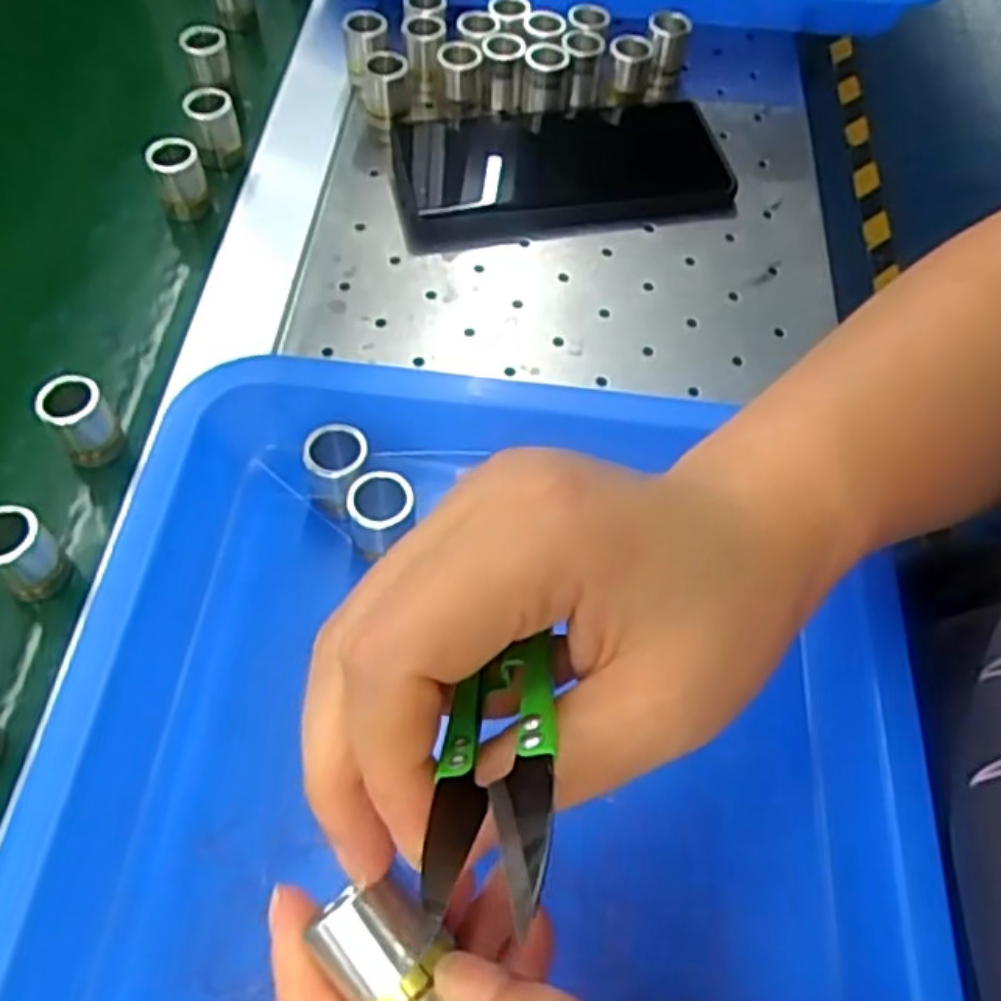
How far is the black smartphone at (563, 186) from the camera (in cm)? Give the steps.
Opposite edges: (392, 188), (730, 166)
Real size across the view ≈ 17.1 cm
Apparent size = √((730 - 392)² + (188 - 166)²) = 339 px
Focal length ≈ 880 px
Depth = focal length × real size / apparent size = 880 × 17.1 / 339 = 44.4 cm
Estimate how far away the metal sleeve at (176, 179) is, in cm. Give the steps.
Opposite edges: (162, 137), (195, 219)
Real size across the view ≈ 4.2 cm
Apparent size = √((195 - 162)² + (219 - 137)²) = 88 px
Depth = focal length × real size / apparent size = 880 × 4.2 / 88 = 42.0 cm
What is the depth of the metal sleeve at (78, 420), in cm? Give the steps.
Opposite edges: (50, 379), (113, 457)
Real size across the view ≈ 3.9 cm
Apparent size = √((113 - 50)² + (457 - 379)²) = 100 px
Depth = focal length × real size / apparent size = 880 × 3.9 / 100 = 34.3 cm
